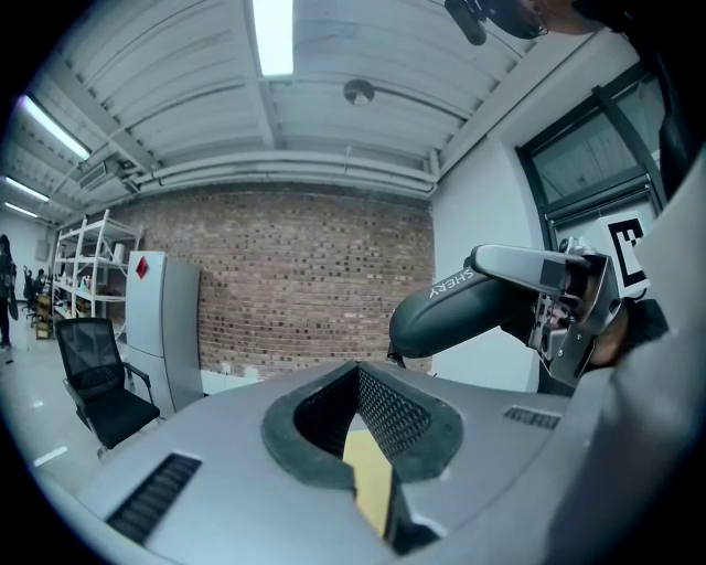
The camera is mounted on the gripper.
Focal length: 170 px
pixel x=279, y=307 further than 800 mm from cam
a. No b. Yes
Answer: b.
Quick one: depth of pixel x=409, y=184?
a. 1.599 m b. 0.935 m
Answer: a.
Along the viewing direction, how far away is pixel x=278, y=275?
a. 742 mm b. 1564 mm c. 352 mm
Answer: b.
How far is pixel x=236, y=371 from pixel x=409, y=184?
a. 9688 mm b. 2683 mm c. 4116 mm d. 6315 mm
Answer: b.
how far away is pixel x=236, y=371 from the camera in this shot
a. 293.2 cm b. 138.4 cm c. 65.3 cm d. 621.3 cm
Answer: b.
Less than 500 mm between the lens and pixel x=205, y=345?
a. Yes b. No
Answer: b.
